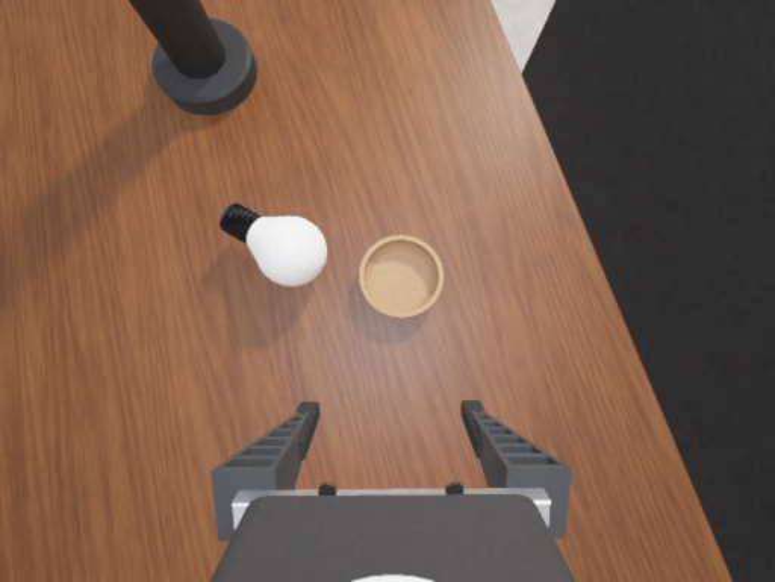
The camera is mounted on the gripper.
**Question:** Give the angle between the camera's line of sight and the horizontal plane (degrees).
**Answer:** About 78°

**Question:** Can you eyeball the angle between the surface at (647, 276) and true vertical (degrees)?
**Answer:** About 0°

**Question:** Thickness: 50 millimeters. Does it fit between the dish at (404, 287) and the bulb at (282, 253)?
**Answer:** No

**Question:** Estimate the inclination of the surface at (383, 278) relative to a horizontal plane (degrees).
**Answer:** About 0°

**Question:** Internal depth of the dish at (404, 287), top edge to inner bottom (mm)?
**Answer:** About 13 millimeters

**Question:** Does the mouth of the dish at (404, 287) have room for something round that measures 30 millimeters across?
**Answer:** Yes

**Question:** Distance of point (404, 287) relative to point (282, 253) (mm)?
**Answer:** About 103 millimeters

